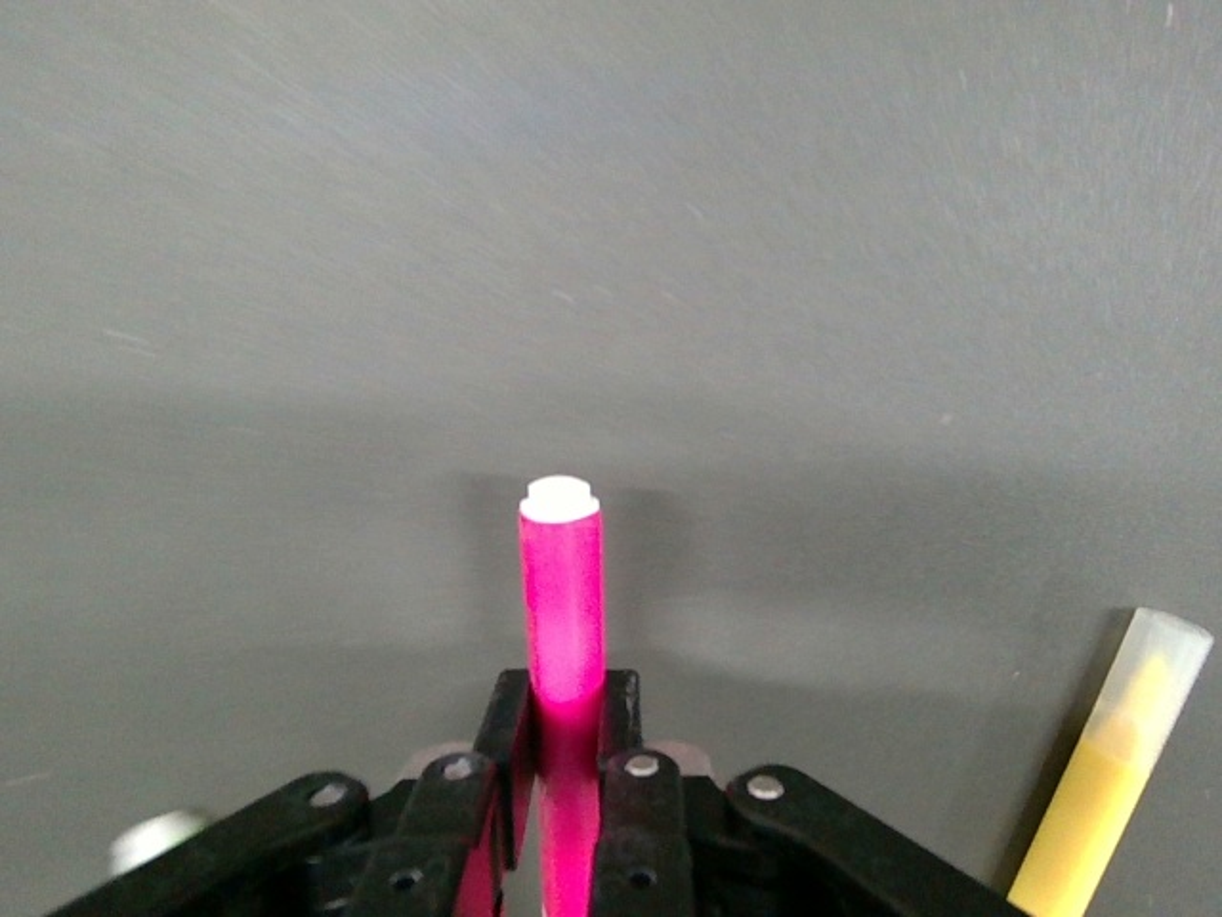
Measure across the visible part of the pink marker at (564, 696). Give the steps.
Real size ≈ 1.2 cm
Edge pixels: (536, 697), (599, 695)
Apparent size = √((599 − 536)² + (697 − 695)²) = 63 px
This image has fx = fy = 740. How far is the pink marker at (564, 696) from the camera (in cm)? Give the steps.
Depth = focal length × real size ÷ apparent size = 740 × 1.2 ÷ 63 = 14.1 cm
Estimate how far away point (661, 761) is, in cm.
11.9
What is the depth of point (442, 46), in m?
0.155
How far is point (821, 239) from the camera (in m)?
0.162
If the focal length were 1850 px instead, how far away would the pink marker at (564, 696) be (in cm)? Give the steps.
Depth = focal length × real size ÷ apparent size = 1850 × 1.2 ÷ 63 = 35.2 cm
